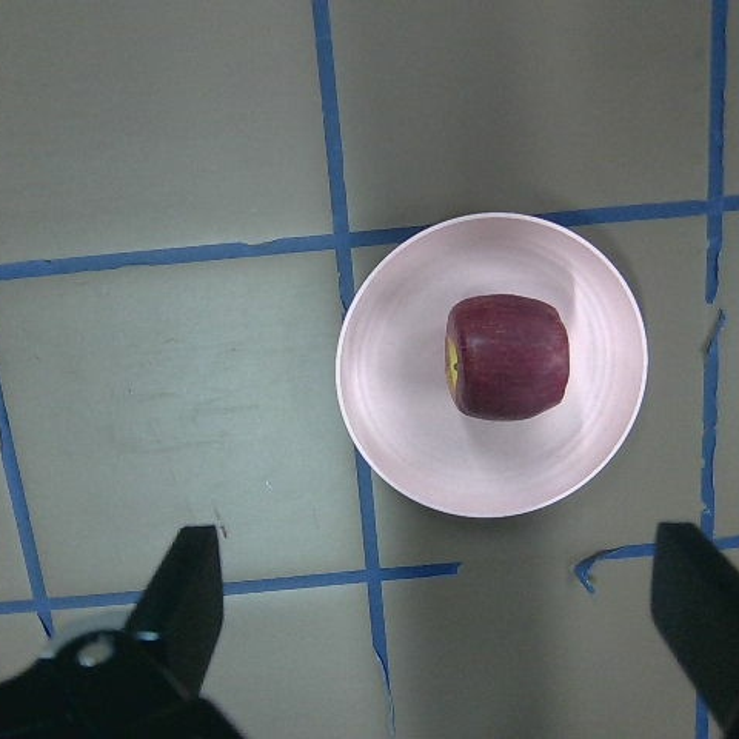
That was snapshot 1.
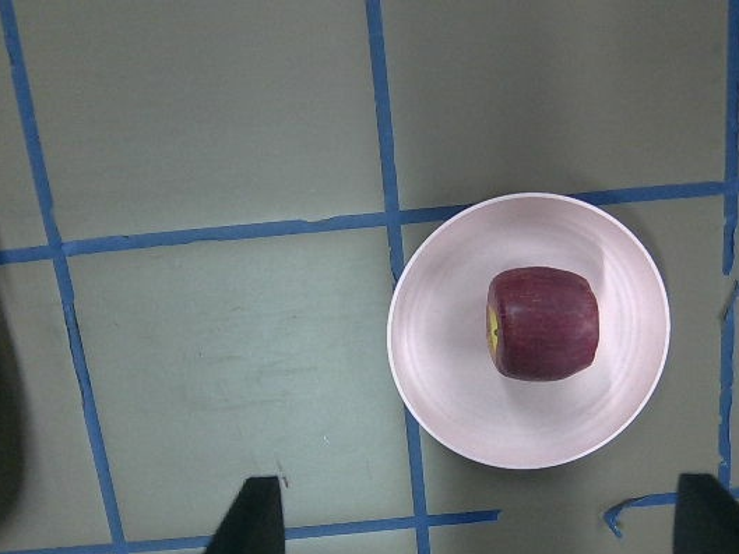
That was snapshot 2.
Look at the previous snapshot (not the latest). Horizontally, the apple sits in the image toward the right.
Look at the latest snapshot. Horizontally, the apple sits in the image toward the right.
